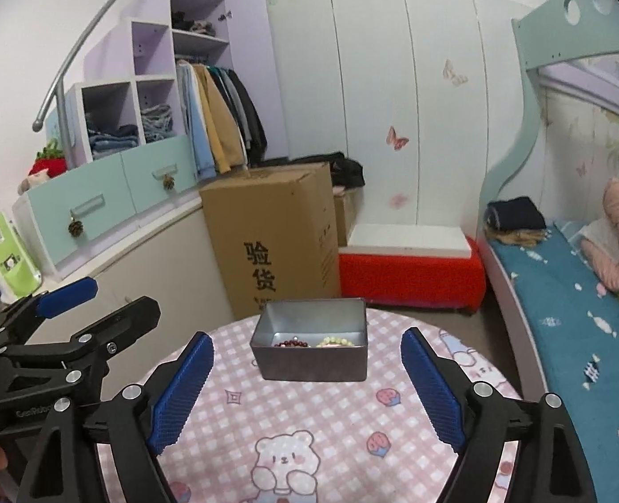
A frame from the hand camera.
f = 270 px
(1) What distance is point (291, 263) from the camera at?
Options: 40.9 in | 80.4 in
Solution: 40.9 in
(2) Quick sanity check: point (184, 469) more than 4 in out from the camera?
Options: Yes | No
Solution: Yes
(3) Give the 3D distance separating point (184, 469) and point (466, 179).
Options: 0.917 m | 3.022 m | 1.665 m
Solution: 1.665 m
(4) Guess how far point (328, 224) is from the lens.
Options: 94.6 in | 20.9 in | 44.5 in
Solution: 44.5 in
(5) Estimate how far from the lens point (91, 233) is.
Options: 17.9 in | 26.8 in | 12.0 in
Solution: 26.8 in
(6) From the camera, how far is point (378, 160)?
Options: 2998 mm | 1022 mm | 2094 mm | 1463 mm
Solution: 1463 mm
